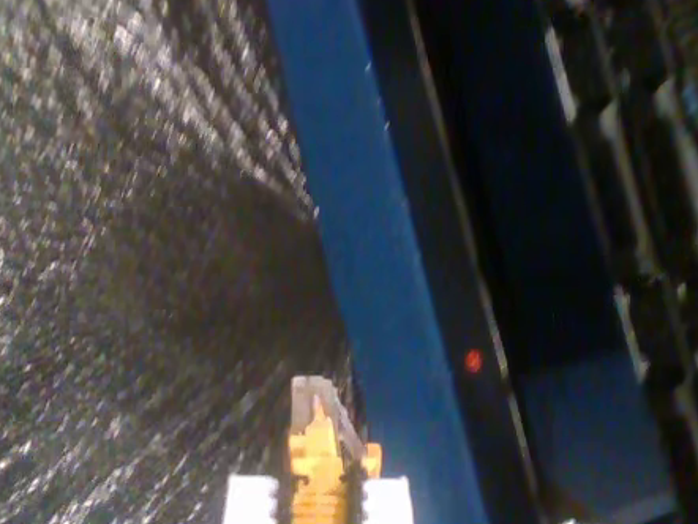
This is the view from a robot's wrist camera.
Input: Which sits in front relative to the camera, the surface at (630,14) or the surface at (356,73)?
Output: Looks like the surface at (630,14).
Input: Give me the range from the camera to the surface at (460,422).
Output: It's about 0.489 meters away.
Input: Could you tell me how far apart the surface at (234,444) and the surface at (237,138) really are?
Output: roughly 0.137 meters
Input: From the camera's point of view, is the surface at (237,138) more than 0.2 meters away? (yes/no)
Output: yes
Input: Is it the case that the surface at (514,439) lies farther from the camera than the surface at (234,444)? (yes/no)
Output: yes
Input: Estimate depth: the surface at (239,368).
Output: Roughly 0.418 meters from the viewpoint.
